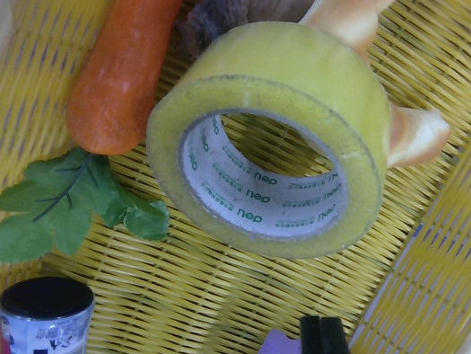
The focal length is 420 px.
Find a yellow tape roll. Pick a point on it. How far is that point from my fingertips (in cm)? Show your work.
Where the fingertips would meet: pixel (319, 342), depth ≈ 16.0 cm
Yellow tape roll: pixel (288, 73), depth ≈ 15.6 cm
Ahead = object depth − fingertip depth = 15.6 − 16.0 = -0.4 cm
Right of the fingertips ≈ -1.2 cm
Down from the fingertips ≈ -10.2 cm
Straight-line distance = √(ahead² + right² + down²) = √((-0.4)² + (-1.2)² + (-10.2)²) = 10.3 cm
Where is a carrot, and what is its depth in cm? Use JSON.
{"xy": [112, 97], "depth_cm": 20.7}
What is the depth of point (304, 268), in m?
0.290
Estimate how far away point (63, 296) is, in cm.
24.0
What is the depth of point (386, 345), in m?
0.289
